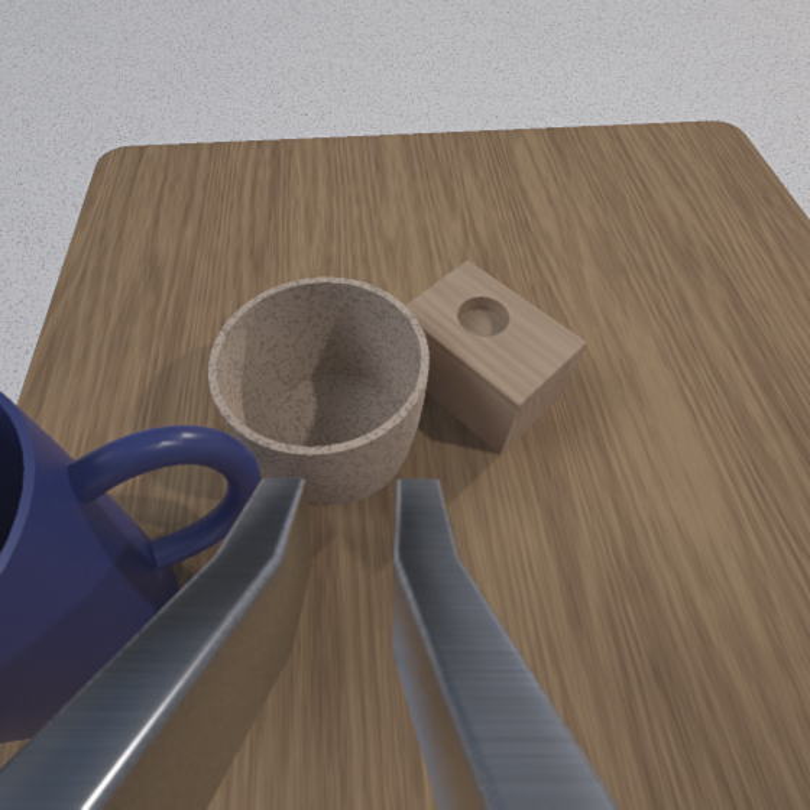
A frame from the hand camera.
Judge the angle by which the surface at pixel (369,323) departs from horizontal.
86 degrees.
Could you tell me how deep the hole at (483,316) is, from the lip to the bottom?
0.8 cm.
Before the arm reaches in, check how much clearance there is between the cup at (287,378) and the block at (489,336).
0.6 cm.
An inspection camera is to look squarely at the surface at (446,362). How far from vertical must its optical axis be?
90 degrees.
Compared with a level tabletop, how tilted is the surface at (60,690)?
87 degrees.
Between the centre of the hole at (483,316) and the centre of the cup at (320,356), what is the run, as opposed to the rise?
6.6 cm.
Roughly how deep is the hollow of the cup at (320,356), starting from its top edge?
5.1 cm.
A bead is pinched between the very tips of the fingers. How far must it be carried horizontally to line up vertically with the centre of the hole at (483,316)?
10.8 cm.
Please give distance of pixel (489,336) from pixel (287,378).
8.5 cm.
